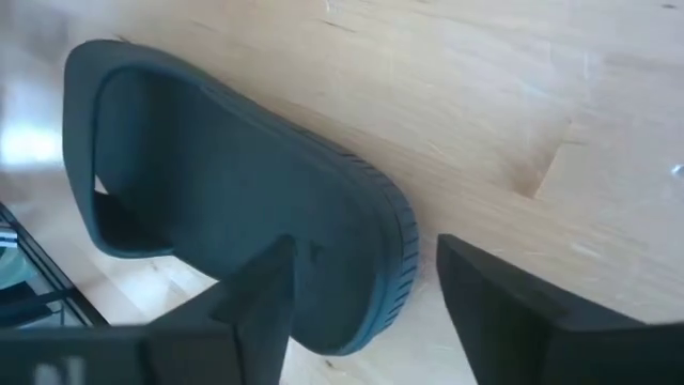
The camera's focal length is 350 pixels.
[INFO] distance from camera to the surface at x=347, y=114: 0.140 metres
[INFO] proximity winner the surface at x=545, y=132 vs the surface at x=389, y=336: the surface at x=545, y=132
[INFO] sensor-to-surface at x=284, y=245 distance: 0.091 metres
